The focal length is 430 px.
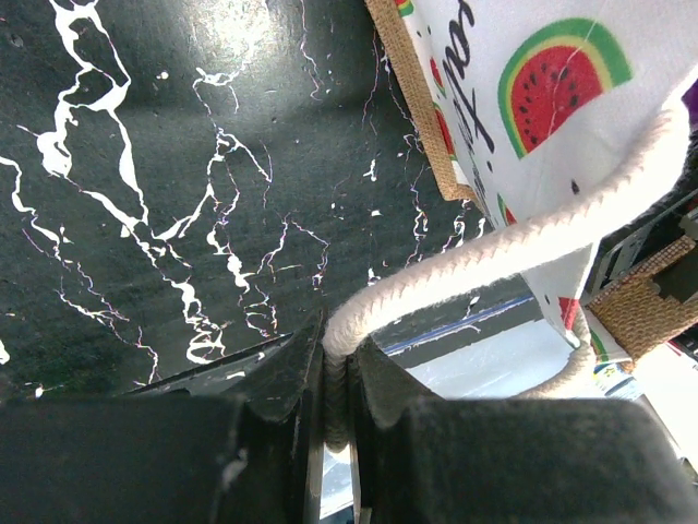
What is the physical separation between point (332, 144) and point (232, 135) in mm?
54

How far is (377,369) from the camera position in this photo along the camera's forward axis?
0.09 meters

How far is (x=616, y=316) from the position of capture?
8.06 inches

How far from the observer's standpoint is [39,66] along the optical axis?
15.6cm

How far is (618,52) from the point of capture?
0.247 feet

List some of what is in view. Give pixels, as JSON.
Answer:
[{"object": "cream rope handle", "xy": [513, 246]}]

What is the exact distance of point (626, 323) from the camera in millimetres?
201

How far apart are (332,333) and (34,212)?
0.549ft

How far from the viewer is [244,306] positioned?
0.29 m

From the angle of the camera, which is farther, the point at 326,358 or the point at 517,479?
the point at 326,358

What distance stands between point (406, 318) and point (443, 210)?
12.7 cm

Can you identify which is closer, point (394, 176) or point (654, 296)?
point (654, 296)

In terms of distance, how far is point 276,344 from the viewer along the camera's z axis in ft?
1.11

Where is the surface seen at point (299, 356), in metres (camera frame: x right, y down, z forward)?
(-0.010, 0.021, 0.099)

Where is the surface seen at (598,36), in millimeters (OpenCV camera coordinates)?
(48, -42, 78)

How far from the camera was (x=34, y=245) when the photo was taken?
201mm

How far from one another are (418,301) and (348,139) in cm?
16.4
